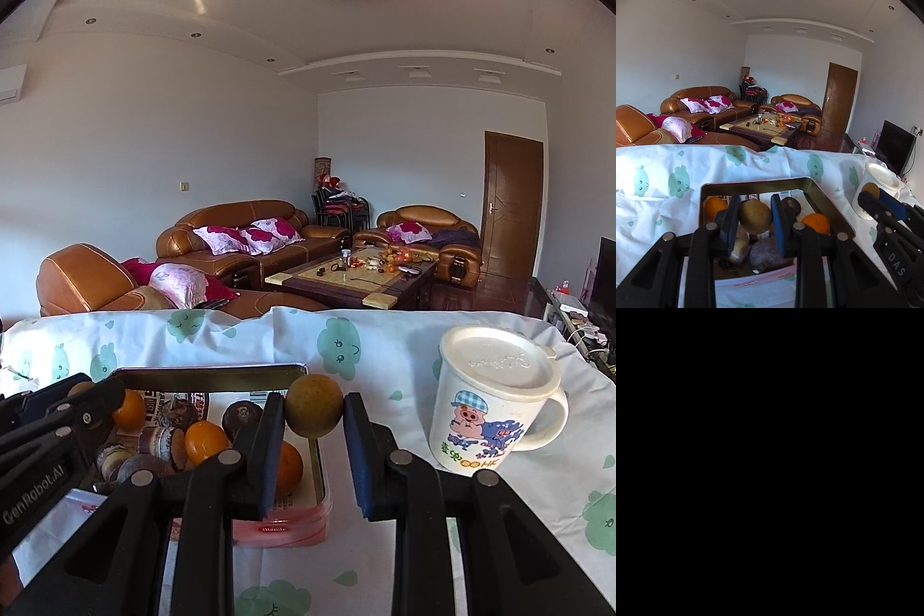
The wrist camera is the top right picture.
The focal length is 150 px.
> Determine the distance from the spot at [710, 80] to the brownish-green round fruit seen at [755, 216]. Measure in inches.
141.3 inches
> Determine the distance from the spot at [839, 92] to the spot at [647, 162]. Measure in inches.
178.0 inches
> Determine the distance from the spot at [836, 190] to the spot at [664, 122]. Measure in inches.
54.2 inches
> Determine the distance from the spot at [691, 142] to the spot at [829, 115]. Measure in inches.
153.0 inches
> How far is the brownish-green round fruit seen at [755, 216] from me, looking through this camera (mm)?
96 millimeters
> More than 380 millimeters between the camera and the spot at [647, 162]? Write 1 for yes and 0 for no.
0
